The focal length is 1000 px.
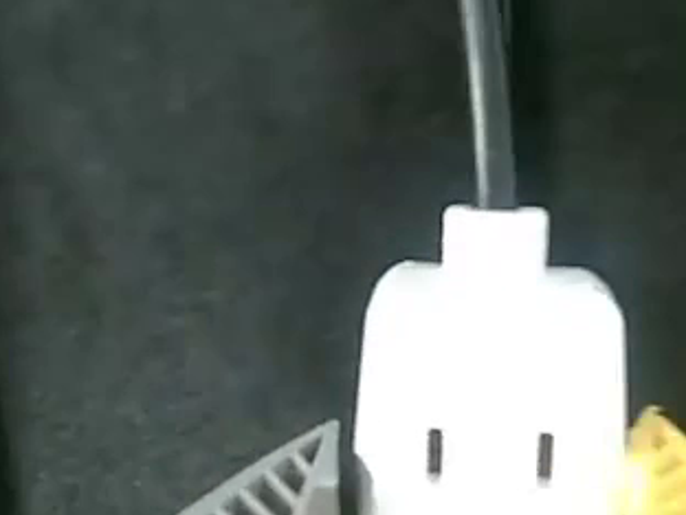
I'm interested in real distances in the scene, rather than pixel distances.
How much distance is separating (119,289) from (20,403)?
2.2 centimetres

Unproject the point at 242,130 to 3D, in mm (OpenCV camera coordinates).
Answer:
(-12, -15, 125)

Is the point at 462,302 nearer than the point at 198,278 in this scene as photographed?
Yes

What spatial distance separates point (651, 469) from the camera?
10.5 cm

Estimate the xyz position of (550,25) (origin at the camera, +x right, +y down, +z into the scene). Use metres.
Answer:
(0.024, -0.027, 0.118)

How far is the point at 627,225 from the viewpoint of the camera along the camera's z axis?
121mm

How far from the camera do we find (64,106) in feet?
0.416

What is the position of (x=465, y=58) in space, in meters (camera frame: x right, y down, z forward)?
(0.015, -0.024, 0.119)

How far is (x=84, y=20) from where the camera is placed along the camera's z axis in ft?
0.407

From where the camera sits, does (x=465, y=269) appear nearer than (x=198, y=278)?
Yes

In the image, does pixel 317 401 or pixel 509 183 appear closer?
pixel 509 183

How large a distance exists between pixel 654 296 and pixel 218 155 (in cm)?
5.7

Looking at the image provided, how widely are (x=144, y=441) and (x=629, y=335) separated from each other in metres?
0.065

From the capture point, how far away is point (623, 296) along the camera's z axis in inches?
4.85

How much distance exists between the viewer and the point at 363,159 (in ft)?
0.405

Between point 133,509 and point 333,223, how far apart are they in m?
0.049

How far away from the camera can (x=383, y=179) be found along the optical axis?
124 mm

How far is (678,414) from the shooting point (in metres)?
0.126

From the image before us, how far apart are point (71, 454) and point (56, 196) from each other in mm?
35

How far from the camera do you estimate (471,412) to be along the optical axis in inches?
4.17
